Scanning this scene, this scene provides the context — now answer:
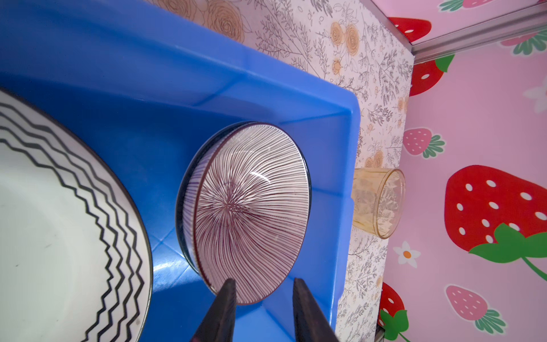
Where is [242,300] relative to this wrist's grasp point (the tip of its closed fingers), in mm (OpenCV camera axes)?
(-14, 22, 30)

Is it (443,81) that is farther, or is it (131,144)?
(443,81)

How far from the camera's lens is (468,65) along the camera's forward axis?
16.51 inches

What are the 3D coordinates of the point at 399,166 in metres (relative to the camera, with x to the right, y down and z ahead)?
(0.372, -0.034, 0.529)

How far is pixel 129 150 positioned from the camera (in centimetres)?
14.1

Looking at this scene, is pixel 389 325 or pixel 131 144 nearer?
pixel 131 144

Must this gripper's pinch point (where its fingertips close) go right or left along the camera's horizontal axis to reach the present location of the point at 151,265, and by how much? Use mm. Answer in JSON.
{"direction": "left", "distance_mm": 68}

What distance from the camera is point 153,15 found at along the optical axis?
0.07 metres

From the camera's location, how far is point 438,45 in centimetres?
44.0

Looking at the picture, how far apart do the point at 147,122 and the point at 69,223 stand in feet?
0.25

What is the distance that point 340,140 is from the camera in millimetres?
157

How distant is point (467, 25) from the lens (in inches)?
15.53

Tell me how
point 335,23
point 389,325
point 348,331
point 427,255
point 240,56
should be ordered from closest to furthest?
1. point 240,56
2. point 335,23
3. point 348,331
4. point 427,255
5. point 389,325

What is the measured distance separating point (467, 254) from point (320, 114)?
52.6cm

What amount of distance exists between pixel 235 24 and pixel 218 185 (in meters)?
0.15

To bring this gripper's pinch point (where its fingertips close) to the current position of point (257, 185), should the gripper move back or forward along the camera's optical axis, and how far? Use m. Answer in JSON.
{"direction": "forward", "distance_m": 0.066}

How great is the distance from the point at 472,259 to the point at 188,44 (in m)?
0.64

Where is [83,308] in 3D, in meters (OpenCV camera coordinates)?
(-0.115, 0.076, 0.121)

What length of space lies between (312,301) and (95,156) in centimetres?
11.7

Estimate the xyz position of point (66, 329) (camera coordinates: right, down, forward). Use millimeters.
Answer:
(-124, 87, 118)

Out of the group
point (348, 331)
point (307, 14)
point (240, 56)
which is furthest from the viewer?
point (348, 331)

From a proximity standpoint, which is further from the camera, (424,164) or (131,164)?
(424,164)

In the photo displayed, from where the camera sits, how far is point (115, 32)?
0.06m

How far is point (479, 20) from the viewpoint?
0.38 meters

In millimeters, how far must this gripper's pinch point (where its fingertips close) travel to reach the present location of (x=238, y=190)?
79

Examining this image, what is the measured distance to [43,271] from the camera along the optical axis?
111 mm

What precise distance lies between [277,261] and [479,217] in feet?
1.70
